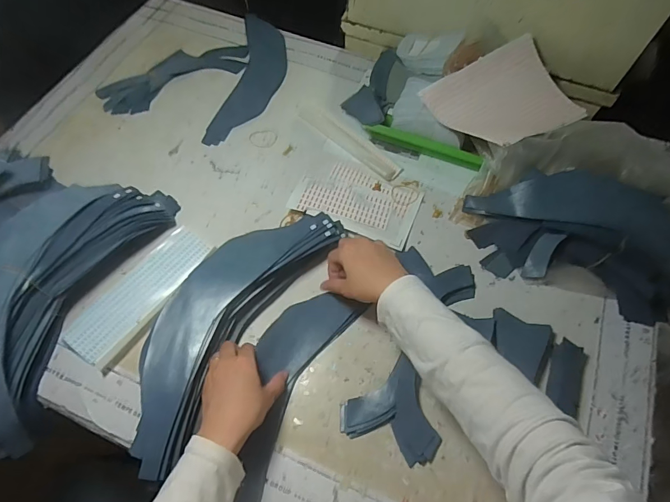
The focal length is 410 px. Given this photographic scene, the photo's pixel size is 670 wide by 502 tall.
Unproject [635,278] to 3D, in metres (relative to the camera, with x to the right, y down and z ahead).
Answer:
(0.378, 0.035, 0.515)

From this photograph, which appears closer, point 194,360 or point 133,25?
point 194,360

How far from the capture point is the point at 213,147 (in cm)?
66.3

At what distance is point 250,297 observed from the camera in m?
0.506

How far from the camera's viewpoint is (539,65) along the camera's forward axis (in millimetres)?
612

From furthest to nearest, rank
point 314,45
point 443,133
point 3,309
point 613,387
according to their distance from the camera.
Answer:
point 314,45
point 443,133
point 613,387
point 3,309

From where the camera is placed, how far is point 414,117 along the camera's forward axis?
613 mm

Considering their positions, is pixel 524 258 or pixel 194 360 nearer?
pixel 194 360

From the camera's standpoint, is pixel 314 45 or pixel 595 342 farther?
pixel 314 45

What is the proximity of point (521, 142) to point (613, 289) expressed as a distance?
0.229 metres

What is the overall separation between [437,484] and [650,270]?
372 mm

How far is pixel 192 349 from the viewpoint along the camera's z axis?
1.502 feet

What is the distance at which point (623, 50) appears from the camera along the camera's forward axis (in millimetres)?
593

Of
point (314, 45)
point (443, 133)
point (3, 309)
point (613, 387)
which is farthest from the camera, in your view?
point (314, 45)

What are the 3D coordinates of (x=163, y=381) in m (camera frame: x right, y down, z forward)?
(-0.183, 0.140, 0.439)

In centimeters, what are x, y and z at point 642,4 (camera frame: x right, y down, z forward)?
(40.8, -32.7, 54.3)

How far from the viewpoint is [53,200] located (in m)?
0.494

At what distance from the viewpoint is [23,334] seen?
0.462 meters

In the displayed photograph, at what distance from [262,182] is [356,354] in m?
0.301

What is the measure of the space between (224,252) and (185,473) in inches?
9.72

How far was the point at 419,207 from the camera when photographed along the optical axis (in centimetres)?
61.4

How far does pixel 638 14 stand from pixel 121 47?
0.838 meters

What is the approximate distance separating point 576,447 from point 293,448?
0.953ft
